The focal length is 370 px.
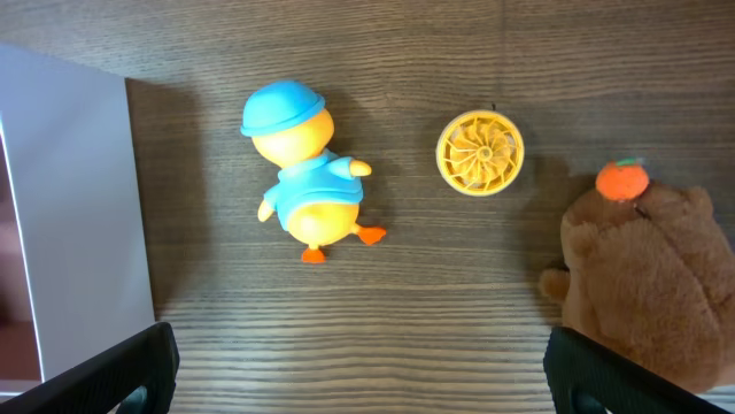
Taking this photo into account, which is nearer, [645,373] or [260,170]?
[645,373]

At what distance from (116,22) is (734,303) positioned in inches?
15.65

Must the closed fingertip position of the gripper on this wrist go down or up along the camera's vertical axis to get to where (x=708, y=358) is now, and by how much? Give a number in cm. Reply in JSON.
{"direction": "down", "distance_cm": 3.4}

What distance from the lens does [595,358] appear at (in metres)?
0.075

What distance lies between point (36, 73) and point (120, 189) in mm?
85

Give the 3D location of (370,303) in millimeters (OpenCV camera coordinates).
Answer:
(5, 70, 270)

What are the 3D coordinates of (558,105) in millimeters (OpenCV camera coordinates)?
(126, -65, 239)

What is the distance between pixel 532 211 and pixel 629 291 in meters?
0.080

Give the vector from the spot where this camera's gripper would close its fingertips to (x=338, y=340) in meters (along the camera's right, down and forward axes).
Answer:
(-0.019, 0.065, 0.181)

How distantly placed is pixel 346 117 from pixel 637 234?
0.181 meters

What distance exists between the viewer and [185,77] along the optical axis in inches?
10.43

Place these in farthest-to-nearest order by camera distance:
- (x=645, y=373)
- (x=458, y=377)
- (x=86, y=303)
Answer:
(x=458, y=377), (x=86, y=303), (x=645, y=373)

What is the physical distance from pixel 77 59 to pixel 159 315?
202mm

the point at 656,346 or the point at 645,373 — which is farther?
the point at 656,346

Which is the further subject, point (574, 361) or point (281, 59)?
point (281, 59)

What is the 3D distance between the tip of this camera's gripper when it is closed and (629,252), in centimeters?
16.1

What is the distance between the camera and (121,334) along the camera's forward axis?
0.835 ft

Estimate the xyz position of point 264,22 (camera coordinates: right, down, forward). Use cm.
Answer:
(-6.8, -12.5, 25.4)

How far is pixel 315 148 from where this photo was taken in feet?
0.753

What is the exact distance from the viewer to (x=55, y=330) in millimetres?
204

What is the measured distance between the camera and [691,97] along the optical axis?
0.752 feet

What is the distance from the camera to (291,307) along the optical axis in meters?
0.277

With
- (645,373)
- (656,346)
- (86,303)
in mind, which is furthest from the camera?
(86,303)

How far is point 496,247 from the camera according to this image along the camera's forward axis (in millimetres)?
254

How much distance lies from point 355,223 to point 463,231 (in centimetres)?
7.6

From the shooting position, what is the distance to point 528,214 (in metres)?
0.249

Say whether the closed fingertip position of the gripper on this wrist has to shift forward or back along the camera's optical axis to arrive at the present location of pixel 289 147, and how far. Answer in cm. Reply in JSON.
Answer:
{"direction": "forward", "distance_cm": 12.6}
